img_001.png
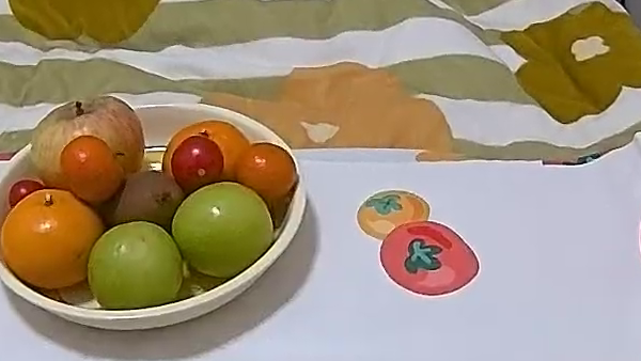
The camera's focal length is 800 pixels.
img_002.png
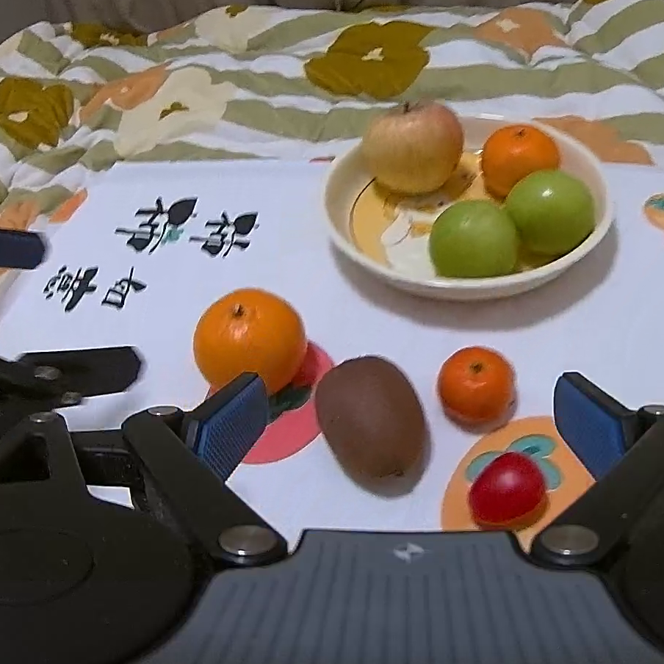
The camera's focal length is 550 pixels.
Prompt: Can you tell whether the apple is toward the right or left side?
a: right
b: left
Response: a

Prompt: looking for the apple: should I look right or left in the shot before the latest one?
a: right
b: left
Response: b

